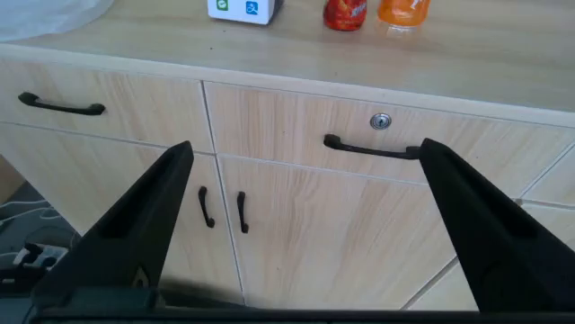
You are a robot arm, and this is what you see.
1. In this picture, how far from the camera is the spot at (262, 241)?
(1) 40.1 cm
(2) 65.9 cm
2
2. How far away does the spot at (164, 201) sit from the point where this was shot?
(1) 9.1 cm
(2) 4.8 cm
1
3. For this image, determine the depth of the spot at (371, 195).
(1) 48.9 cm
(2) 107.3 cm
1
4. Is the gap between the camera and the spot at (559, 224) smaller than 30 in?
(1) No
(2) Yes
2
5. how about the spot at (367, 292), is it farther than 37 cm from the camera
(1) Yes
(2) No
1
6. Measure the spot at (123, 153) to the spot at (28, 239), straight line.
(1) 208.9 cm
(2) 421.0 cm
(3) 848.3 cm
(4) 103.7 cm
4
